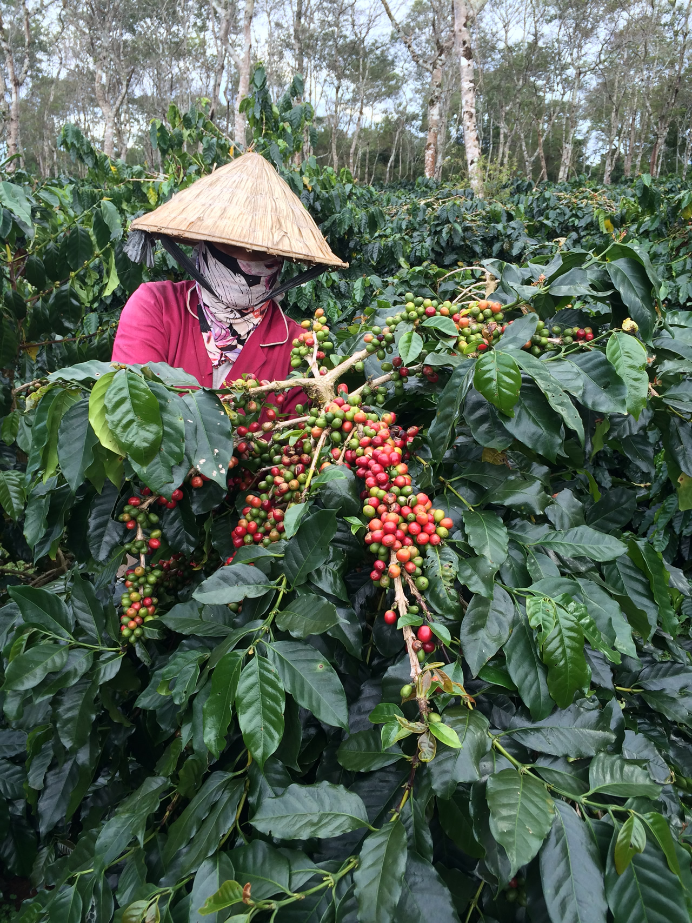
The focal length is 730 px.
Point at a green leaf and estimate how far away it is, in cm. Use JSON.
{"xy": [260, 708], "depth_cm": 81.8}
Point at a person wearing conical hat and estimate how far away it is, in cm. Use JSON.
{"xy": [223, 276], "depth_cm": 153.1}
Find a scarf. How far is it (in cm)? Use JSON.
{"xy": [232, 302], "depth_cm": 156.0}
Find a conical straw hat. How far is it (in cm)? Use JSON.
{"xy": [243, 213], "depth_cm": 144.5}
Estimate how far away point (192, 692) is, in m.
0.893
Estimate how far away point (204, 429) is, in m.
0.937
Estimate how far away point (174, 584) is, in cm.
111.3
